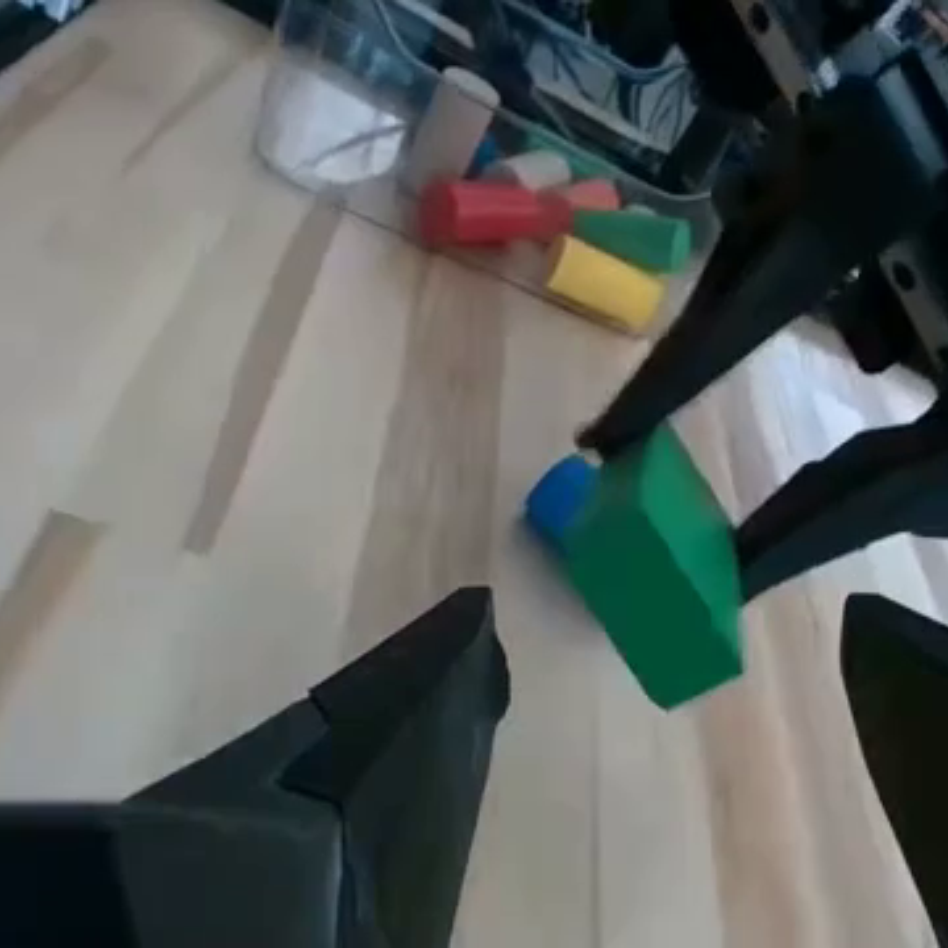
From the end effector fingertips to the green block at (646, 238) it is 38.2 centimeters.
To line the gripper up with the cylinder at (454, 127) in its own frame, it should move 8.0 centimeters left and 7.0 centimeters up.
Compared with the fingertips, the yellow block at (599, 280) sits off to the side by 0.9 centimeters left.
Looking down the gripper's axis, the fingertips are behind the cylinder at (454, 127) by 35.8 centimeters.
